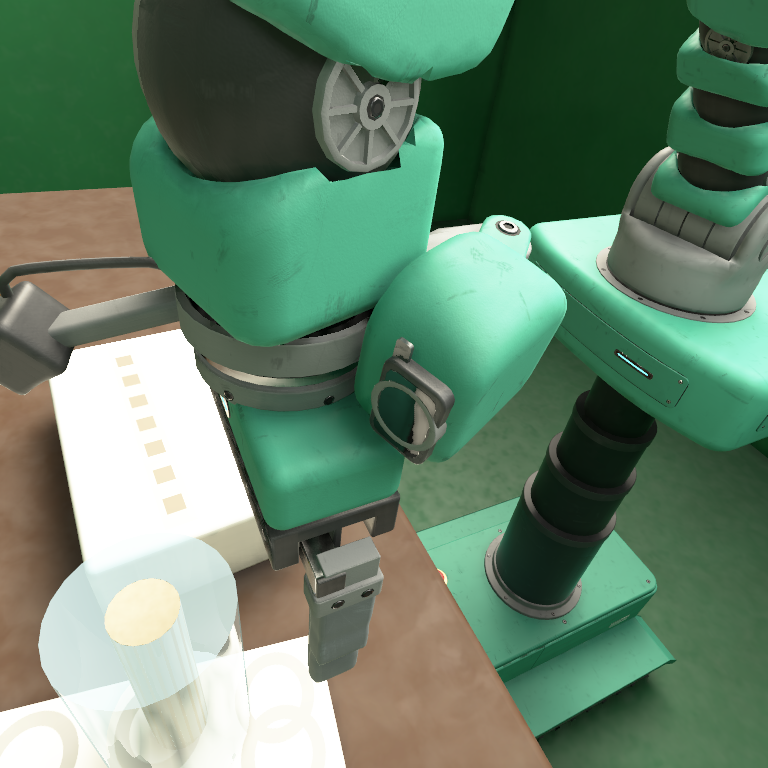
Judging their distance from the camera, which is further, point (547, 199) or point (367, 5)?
point (547, 199)

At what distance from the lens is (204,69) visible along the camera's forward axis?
11.1 centimetres

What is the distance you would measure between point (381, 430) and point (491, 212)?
9.544 feet

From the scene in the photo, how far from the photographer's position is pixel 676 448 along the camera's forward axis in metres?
1.81

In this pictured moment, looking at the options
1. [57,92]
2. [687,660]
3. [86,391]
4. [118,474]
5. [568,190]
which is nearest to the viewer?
[118,474]

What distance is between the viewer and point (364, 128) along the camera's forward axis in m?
0.12

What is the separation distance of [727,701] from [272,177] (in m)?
1.52

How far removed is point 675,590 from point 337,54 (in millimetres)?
1604

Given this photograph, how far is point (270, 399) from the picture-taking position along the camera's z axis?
6.77 inches

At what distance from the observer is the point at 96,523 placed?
0.45 meters

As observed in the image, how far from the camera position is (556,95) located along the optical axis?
2.32 meters

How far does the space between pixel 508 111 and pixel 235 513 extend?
2653 millimetres

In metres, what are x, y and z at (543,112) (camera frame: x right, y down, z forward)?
(0.702, -1.194, 2.408)

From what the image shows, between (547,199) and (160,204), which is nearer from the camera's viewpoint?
(160,204)

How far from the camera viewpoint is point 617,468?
0.82 meters

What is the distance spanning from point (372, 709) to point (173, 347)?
1.423ft

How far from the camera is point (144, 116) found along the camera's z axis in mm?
2088

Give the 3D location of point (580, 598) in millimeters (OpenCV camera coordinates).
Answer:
(389, 424, 1082)

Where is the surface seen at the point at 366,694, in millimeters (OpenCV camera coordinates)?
(-15, 259, 456)

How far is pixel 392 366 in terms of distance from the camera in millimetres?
148

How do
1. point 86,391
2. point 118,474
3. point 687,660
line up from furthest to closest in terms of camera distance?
point 687,660
point 86,391
point 118,474

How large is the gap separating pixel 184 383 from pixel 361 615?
17.80 inches

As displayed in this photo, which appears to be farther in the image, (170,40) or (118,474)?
(118,474)
